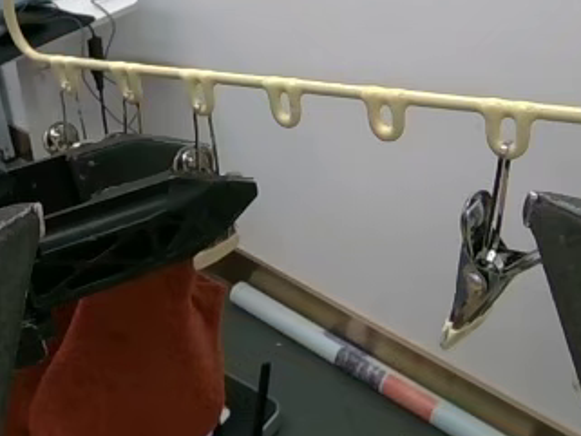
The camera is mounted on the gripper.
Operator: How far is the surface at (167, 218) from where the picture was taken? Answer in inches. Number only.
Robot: 7
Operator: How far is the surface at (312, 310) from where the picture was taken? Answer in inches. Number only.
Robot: 54
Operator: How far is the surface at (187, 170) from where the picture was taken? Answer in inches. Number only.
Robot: 8
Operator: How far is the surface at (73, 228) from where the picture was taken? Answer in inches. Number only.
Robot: 7
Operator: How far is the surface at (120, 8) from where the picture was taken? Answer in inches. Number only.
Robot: 46
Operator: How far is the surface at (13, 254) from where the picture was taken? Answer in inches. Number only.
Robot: 4
